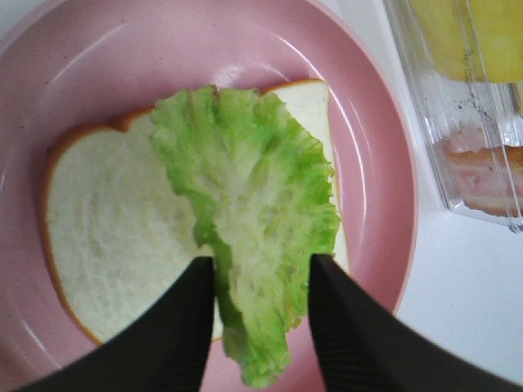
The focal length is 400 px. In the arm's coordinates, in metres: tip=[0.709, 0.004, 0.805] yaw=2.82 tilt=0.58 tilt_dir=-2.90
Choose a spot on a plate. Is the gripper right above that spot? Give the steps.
Plate: pixel (82, 61)
Where the gripper would land: (202, 250)
Offset right in the picture ≈ -0.040 m
Offset up in the picture ≈ 0.073 m
Picture right, in the arm's axes = (cos(yaw), sin(yaw)) = (cos(2.82), sin(2.82)) = (-0.949, 0.316)
Picture up, in the arm's axes = (-sin(yaw), cos(yaw)) = (-0.316, -0.949)
Move = offset right × picture right + offset up × picture up = -0.040 × (-0.949, 0.316) + 0.073 × (-0.316, -0.949) = (0.015, -0.082) m
Goal = tip + move = (0.709, 0.004) + (0.015, -0.082) = (0.724, -0.078) m
Distance to move = √(0.015² + (-0.082)²) = 0.083 m
Lined up (within 0.02 m)? 0.083 ≥ 0.02, so no
